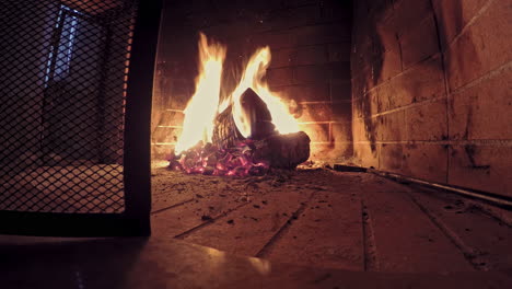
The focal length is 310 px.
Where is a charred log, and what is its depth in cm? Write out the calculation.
Pixel: (283, 150)
Endpoints: (253, 153), (309, 147)
Size in pixels = √((309 - 253)² + (153 - 147)²) = 56 px
Physical size ≈ 14.0 cm
Depth = focal length · physical size / size in pixels = 310 · 14.0 / 56 = 77.5 cm
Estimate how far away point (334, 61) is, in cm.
98.4
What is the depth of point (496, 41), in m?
0.417
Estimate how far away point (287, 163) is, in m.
0.785
